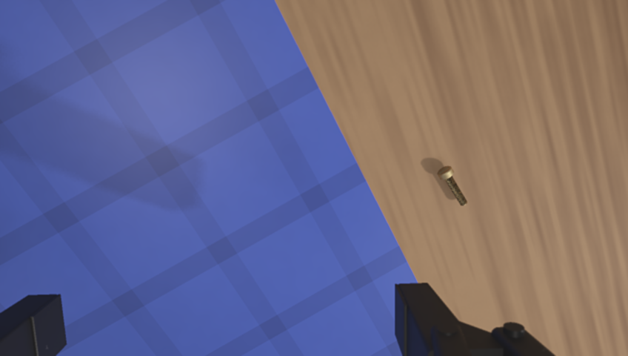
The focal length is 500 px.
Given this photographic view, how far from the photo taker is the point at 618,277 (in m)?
0.216

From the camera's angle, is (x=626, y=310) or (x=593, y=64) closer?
(x=593, y=64)

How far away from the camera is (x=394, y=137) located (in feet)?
0.586

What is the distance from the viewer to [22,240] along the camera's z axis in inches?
6.47

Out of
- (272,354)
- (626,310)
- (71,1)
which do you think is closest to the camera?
(71,1)

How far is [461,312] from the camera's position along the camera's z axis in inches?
8.12

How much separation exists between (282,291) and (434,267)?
6.1cm

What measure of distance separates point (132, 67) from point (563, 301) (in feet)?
0.640

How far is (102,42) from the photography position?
0.152m

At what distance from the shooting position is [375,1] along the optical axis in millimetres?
164

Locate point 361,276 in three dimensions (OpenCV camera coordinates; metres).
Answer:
(0.018, 0.038, 0.192)

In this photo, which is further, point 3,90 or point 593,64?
point 593,64

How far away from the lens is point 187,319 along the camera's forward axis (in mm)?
184

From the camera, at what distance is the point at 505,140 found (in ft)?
0.614

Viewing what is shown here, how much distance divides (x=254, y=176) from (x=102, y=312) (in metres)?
0.073

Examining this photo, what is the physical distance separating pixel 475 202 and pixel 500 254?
0.086ft

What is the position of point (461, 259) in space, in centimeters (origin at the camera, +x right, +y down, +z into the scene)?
(5.9, 3.2, 19.9)
